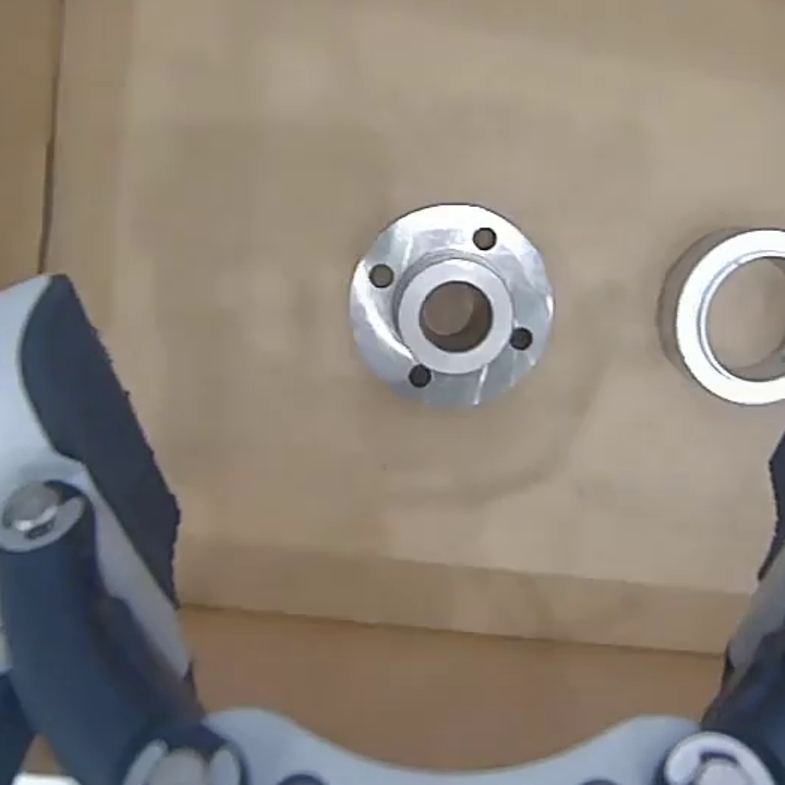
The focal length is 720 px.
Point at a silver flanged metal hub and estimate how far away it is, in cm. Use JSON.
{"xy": [450, 300], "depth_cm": 20.0}
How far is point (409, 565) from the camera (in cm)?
21.6
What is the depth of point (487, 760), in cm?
17.3
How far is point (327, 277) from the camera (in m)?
0.20
